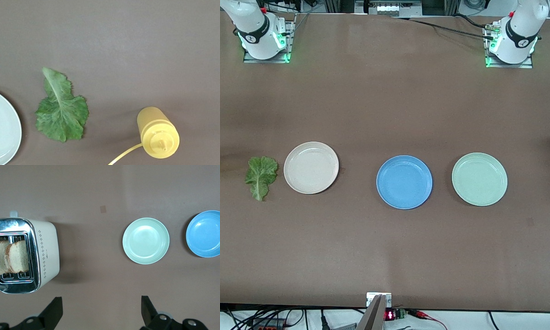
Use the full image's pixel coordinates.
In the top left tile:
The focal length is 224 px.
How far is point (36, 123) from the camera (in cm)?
50.5
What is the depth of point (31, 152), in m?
0.537
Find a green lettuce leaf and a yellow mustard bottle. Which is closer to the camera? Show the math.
Green lettuce leaf: at (62, 108), depth ≈ 49.7 cm
Yellow mustard bottle: at (159, 132), depth ≈ 36.0 cm
Comparison: 36.0 < 49.7
Closer to the camera: yellow mustard bottle
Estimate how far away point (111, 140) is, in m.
0.538
